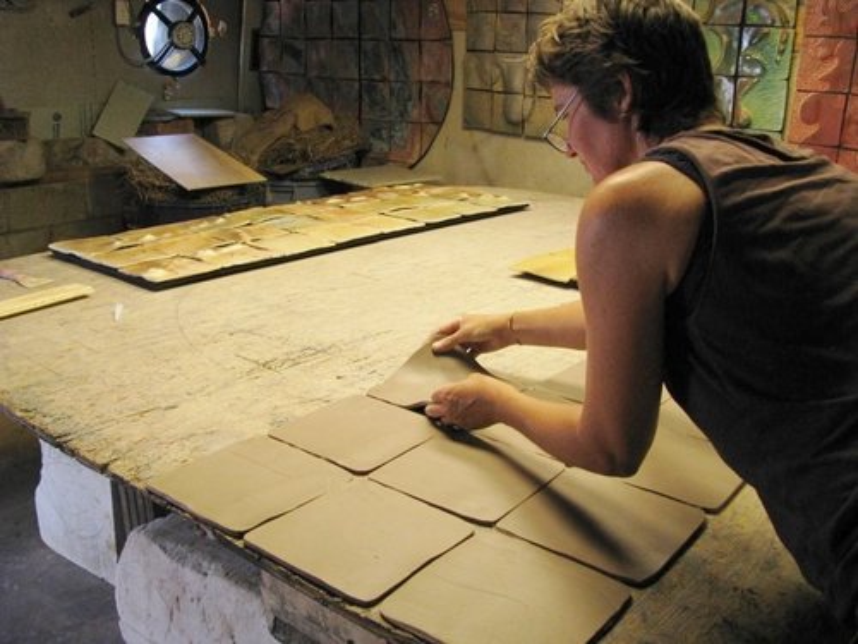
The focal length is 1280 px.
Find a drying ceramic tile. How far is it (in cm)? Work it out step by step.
Position in the image: (359, 540)
Opposite edges: (249, 545), (472, 533)
Apparent span = sqrt((472 - 249)**2 + (545 - 533)**2) = 223 px
True span ~ 23.9 cm
Depth = focal length * true span / apparent span = 1280 * 23.9 / 223 = 137.2 cm
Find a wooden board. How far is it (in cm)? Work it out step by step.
Position in the image: (277, 234)
Opposite edges: (57, 255), (524, 203)
Apparent span = sqrt((524 - 57)**2 + (255 - 203)**2) = 470 px
True span ~ 95.8 cm
Depth = focal length * true span / apparent span = 1280 * 95.8 / 470 = 260.9 cm
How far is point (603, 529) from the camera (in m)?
1.391
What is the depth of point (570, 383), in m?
1.782
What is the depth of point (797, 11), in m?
2.848
